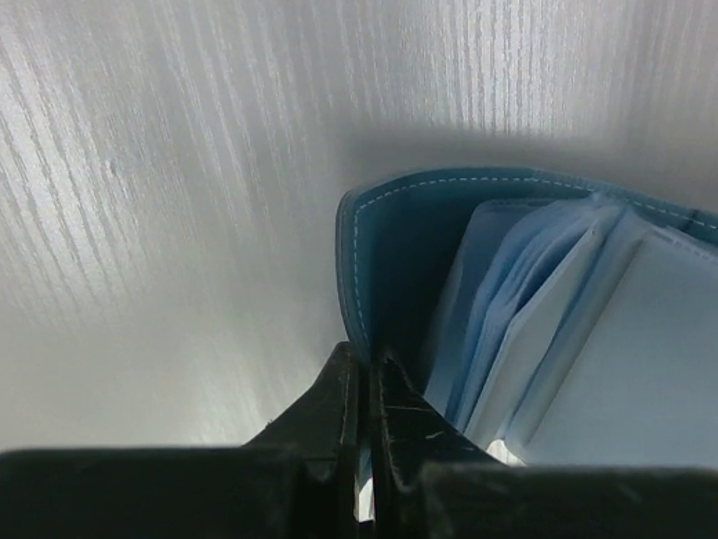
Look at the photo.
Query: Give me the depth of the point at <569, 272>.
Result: 14.5 cm.
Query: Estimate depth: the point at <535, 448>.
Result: 17.4 cm.
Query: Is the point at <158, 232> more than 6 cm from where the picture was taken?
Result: Yes.
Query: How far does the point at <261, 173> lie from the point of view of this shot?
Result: 14.5 cm.
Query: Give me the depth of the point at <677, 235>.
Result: 13.5 cm.
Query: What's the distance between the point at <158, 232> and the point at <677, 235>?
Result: 13.6 cm.
